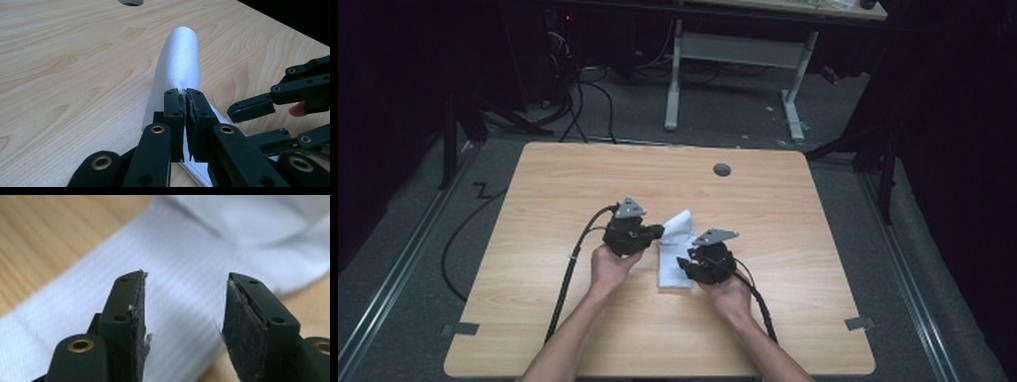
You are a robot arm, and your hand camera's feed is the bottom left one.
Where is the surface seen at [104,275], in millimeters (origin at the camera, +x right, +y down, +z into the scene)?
(-28, -6, 142)

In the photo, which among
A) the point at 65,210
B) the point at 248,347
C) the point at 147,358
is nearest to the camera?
the point at 248,347

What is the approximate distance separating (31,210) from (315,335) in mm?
153

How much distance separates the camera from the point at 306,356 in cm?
6.1

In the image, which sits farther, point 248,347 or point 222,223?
point 222,223

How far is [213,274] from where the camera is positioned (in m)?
0.137

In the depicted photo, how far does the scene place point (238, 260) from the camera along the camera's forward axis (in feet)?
0.462

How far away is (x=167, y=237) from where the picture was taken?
149 mm

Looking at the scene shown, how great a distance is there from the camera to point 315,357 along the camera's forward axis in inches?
2.38

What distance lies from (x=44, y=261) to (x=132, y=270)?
45mm

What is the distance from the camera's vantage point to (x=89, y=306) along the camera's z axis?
135 mm

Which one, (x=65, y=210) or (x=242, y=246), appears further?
(x=65, y=210)

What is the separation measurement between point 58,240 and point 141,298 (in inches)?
3.35

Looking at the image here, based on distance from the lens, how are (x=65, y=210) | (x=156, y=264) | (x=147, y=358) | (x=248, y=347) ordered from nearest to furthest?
(x=248, y=347)
(x=147, y=358)
(x=156, y=264)
(x=65, y=210)

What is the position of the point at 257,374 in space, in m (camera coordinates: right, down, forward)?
(0.020, 0.018, 0.066)

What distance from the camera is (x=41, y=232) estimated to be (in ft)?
0.516

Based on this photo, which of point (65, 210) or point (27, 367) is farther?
point (65, 210)

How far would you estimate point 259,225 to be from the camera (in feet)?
0.449

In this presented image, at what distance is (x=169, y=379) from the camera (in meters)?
0.118

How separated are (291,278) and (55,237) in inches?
4.57

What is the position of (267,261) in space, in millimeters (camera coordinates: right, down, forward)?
(47, -12, 140)

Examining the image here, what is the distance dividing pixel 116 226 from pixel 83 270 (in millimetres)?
29
